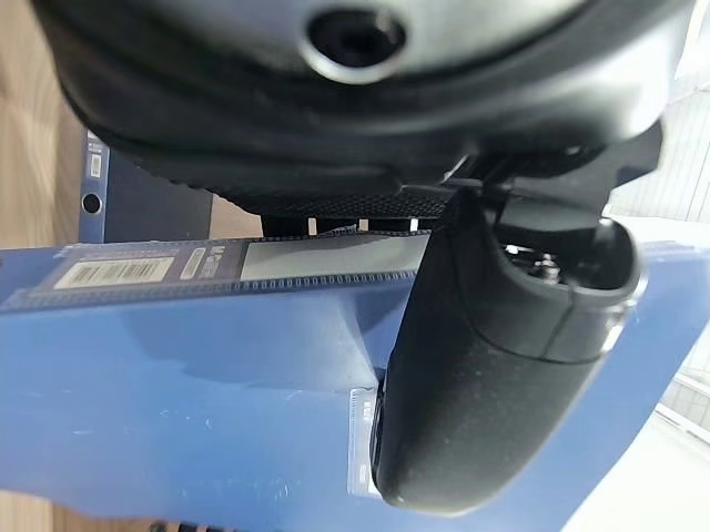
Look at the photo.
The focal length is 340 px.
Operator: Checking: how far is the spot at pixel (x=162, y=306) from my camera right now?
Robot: About 99 millimeters.
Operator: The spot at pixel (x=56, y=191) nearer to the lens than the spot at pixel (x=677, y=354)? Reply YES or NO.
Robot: NO.
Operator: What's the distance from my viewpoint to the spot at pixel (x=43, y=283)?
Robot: About 104 millimeters.
